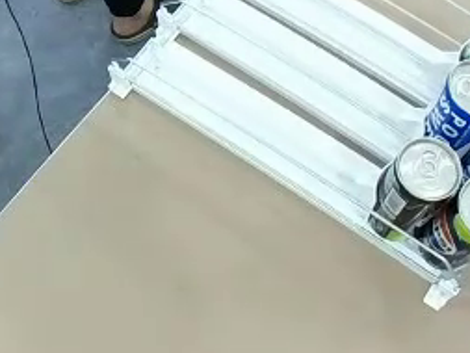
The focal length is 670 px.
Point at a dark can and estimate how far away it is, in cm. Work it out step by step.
Pixel: (424, 175)
Edge pixels: (388, 165), (434, 211)
Size in pixels = sqrt((434 - 388)**2 + (211 - 165)**2) = 65 px
Real size ~ 5.1 cm
Distance from the camera = focal length * real size / size in pixels = 670 * 5.1 / 65 = 52.6 cm
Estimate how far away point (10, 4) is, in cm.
176.6
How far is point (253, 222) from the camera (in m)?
0.609
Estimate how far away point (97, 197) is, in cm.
62.7
